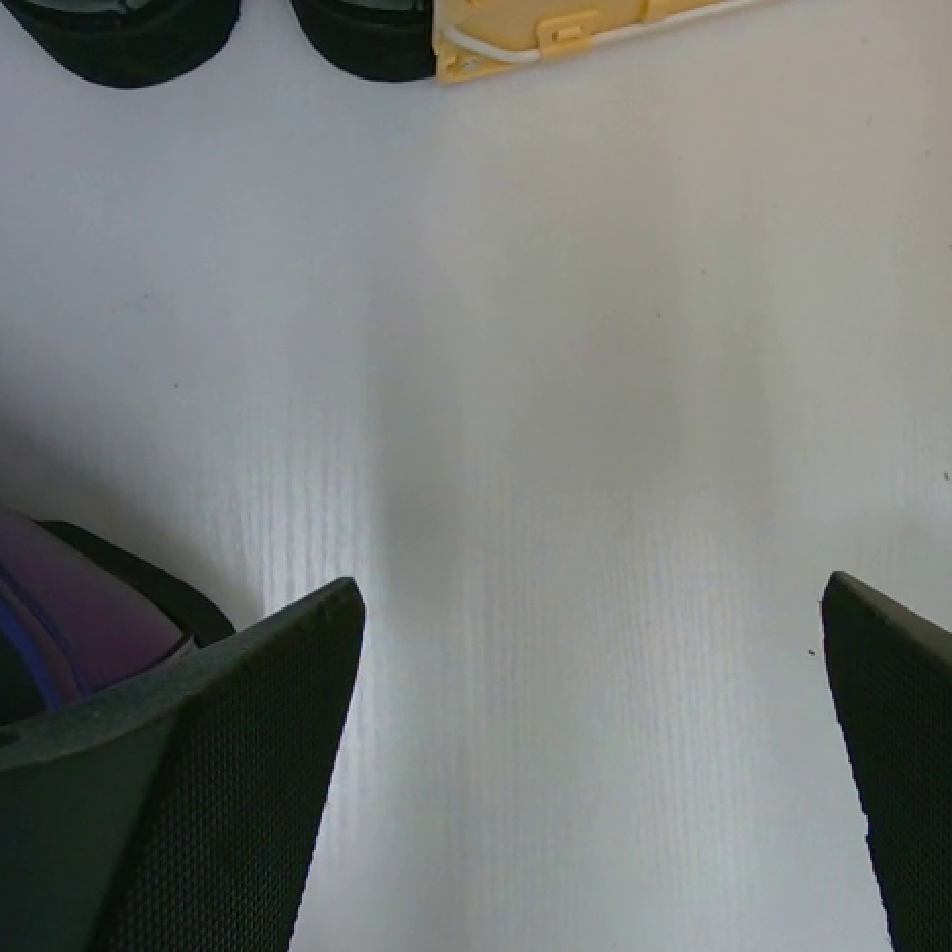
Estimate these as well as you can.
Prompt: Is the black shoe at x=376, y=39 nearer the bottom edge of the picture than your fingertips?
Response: no

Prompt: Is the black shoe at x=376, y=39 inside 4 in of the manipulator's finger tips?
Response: no

